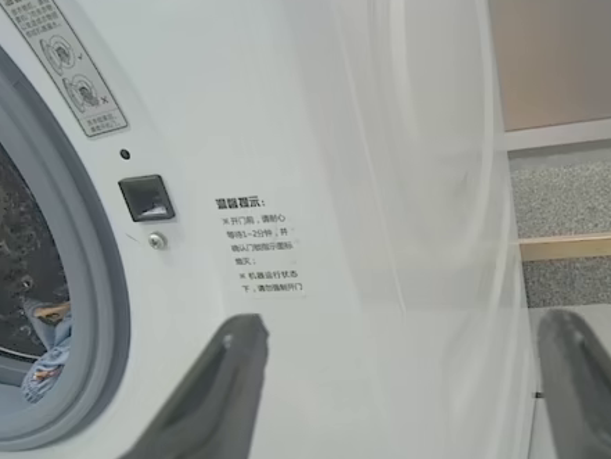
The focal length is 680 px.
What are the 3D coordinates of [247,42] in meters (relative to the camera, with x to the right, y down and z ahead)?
(-0.022, -0.073, 0.270)

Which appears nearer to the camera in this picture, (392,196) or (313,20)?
(313,20)

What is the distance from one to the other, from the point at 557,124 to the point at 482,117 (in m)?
0.696

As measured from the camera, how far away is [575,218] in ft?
3.241

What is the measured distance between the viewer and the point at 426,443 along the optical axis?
1.282 feet

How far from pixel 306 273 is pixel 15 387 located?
32.2 cm

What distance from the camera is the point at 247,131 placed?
0.939ft

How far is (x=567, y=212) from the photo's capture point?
101.0cm

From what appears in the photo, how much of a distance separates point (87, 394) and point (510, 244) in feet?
1.470

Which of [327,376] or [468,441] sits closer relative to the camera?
[327,376]

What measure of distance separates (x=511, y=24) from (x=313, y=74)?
98.2cm

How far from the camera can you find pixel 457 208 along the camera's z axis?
1.613 feet

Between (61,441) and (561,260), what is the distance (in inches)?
28.72

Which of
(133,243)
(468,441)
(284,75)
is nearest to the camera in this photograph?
(284,75)

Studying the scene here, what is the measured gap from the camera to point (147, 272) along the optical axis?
0.370 m

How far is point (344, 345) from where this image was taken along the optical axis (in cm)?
32.1

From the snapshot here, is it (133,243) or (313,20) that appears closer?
(313,20)

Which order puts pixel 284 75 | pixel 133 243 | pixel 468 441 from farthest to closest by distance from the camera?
pixel 468 441 → pixel 133 243 → pixel 284 75

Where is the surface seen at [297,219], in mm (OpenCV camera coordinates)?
(-4, -4, 297)

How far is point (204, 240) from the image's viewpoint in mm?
320

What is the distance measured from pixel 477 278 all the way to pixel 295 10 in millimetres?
323

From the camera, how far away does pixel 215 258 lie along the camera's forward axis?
0.322 metres

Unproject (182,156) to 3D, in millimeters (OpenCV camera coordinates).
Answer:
(-53, -32, 303)
